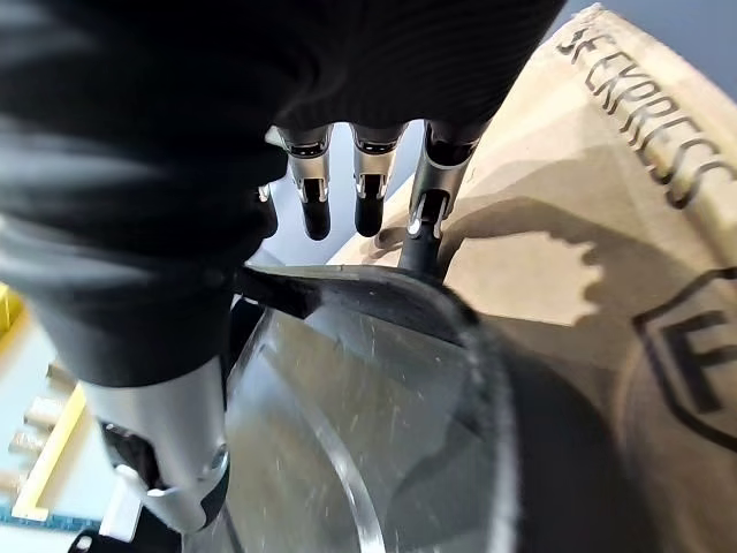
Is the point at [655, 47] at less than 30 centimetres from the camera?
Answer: Yes
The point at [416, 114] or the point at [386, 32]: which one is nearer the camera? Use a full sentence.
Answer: Of the point at [416, 114] and the point at [386, 32], the one in front from the camera's view is the point at [386, 32].
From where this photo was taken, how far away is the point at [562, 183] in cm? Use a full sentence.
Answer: Relative to the camera, the point at [562, 183] sits at a depth of 12.4 centimetres.
